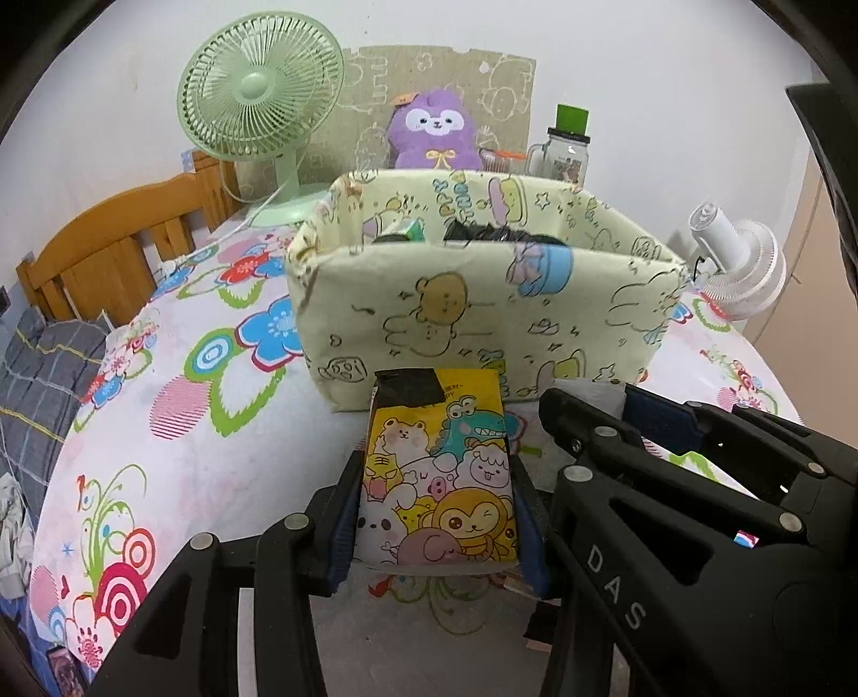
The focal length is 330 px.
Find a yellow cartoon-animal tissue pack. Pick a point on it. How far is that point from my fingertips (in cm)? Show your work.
Where the fingertips would meet: at (432, 460), depth ≈ 13.1 cm
Yellow cartoon-animal tissue pack: at (437, 483), depth ≈ 9.7 cm
Forward = object depth - fingertip depth = 9.7 - 13.1 = -3.4 cm
Right of the fingertips ≈ 0.2 cm
Down from the fingertips ≈ -0.2 cm
Total distance = √(forward² + right² + down²) = √((-3.4)² + 0.2² + (-0.2)²) = 3.4 cm
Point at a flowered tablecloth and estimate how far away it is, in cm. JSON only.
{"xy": [188, 429], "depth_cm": 16.7}
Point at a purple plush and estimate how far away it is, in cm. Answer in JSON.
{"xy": [435, 132], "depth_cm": 39.3}
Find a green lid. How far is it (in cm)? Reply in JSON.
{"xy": [572, 120], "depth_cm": 36.2}
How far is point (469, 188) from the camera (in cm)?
22.5
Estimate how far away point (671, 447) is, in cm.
10.3
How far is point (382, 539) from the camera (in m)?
0.09
